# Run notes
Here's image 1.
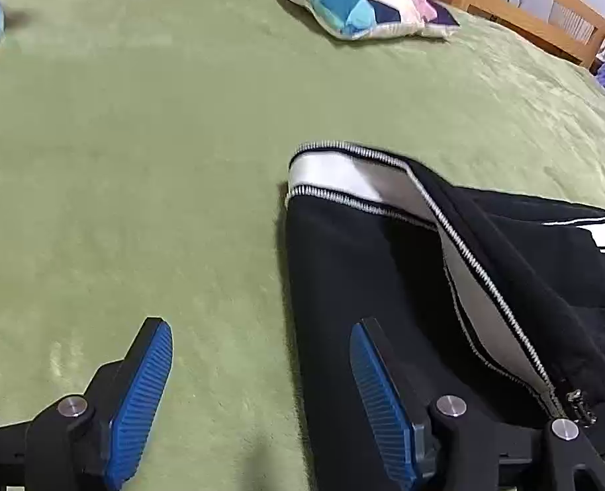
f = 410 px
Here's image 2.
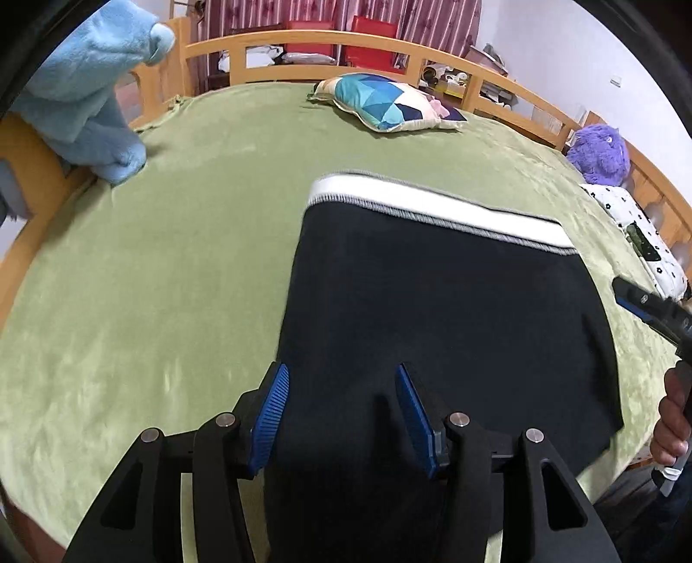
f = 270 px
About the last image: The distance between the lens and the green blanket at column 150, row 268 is 22.9 centimetres.
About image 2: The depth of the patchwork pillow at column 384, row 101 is 46.1 centimetres.
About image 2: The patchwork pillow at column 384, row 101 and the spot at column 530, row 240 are 46.6 centimetres apart.
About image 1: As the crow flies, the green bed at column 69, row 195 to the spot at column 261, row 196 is 14.4 centimetres.
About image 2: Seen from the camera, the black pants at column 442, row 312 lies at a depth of 16.4 centimetres.
